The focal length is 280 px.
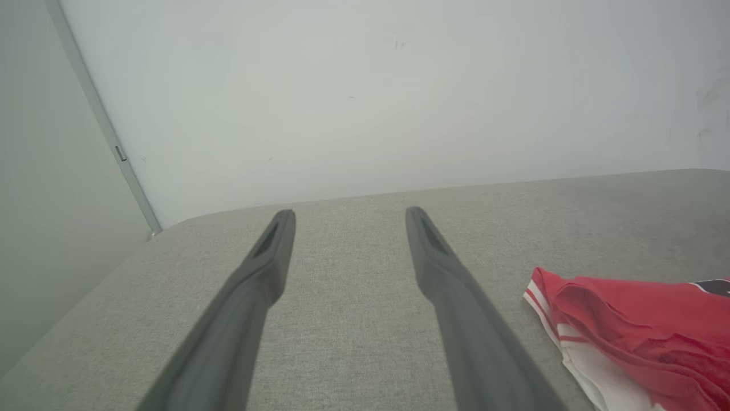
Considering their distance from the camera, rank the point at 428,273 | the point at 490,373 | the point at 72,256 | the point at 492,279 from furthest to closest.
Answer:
1. the point at 72,256
2. the point at 492,279
3. the point at 428,273
4. the point at 490,373

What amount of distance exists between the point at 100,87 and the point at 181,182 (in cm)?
26.5

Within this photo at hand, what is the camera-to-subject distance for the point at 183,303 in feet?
0.991

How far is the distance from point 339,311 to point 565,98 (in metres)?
0.662

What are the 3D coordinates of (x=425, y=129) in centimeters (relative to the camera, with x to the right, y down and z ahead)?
(14.2, -15.4, 63.6)

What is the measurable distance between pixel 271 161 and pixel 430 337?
0.561 m

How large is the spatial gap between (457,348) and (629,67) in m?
0.814

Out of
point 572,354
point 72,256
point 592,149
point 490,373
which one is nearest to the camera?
point 490,373

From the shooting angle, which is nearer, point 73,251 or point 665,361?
point 665,361

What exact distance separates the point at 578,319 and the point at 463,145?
509 mm

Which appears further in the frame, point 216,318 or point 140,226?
point 140,226

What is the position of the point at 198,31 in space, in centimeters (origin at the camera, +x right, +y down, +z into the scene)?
(-33.3, -33.6, 55.1)

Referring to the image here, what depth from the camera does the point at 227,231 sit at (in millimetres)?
450

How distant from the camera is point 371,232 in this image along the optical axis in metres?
0.388

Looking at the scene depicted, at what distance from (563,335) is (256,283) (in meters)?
0.243

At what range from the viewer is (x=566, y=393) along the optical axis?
0.613 ft

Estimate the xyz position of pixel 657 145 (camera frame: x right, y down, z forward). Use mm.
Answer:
(719, -126, 647)

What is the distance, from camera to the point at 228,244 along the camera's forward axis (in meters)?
0.408

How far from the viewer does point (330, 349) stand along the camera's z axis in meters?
0.236

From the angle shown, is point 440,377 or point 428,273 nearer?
point 428,273

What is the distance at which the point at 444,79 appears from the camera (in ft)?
1.934

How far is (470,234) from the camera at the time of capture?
1.170ft

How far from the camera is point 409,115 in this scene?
62.3cm
